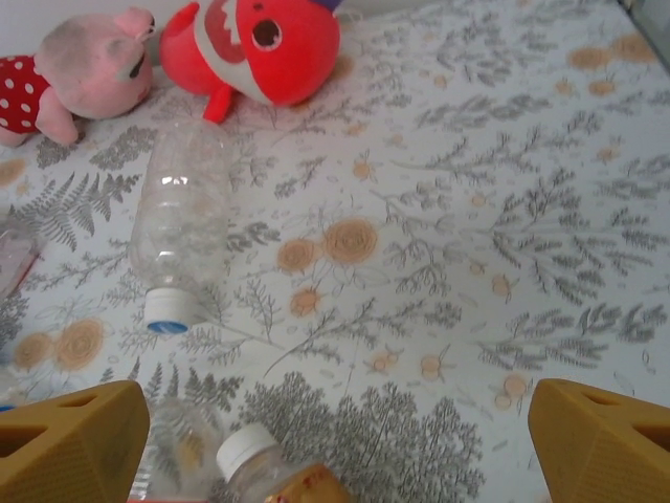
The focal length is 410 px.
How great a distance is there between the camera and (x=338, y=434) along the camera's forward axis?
23.7 centimetres

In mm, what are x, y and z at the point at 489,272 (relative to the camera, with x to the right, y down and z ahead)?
(100, 15, 268)

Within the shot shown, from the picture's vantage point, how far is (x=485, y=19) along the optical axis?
0.396 m

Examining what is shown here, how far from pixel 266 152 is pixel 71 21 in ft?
0.752

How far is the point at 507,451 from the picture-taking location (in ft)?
0.709

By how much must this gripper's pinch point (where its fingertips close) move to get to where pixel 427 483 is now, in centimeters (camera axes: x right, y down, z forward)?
(4.8, 8.9, 12.3)

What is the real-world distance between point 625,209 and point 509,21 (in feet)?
0.735

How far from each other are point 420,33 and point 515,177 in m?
0.199

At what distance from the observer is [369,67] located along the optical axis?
39.5 centimetres

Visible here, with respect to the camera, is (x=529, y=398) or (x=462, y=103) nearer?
(x=529, y=398)

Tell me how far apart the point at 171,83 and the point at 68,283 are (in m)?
0.243

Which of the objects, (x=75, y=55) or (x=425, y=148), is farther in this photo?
(x=75, y=55)

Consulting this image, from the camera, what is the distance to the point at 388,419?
236 millimetres

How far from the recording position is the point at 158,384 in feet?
0.907

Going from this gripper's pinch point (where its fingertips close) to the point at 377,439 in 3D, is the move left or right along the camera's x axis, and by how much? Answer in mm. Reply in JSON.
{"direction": "right", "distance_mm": 23}

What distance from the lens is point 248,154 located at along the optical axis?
37.0cm

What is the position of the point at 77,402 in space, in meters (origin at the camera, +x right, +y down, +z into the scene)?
(-0.051, 0.030, 0.080)

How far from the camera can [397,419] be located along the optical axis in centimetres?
23.5

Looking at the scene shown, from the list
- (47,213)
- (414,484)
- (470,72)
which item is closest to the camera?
(414,484)

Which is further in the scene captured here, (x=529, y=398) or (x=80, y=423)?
(x=529, y=398)

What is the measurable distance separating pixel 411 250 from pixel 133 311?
0.696ft

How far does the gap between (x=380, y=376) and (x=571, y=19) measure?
1.189 ft

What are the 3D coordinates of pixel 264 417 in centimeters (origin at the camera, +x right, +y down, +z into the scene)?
(-4.4, 10.2, 25.1)

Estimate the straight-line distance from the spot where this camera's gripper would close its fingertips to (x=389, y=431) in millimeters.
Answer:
158

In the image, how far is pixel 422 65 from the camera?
0.381 metres

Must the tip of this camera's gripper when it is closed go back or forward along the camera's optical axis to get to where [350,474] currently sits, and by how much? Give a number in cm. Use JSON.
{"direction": "forward", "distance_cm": 13.2}

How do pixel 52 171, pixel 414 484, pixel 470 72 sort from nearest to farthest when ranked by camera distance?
1. pixel 414 484
2. pixel 470 72
3. pixel 52 171
